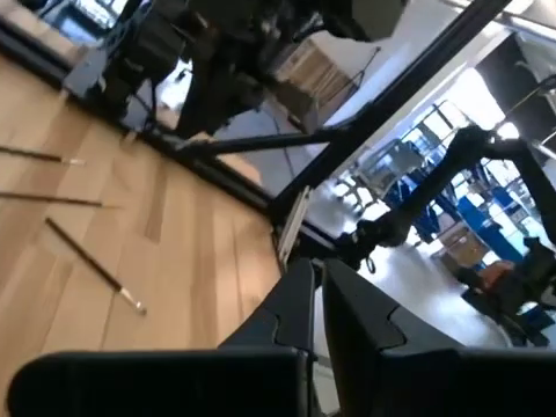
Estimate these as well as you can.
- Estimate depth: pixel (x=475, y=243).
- About 485.0 centimeters.
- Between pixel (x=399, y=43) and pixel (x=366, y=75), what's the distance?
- About 49.9 centimeters.
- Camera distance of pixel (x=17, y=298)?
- About 31.6 centimeters.
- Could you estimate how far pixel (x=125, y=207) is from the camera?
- About 48.9 centimeters.
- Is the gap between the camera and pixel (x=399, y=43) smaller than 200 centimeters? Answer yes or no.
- No.
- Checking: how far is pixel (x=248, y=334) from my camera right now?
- About 6.3 centimeters.
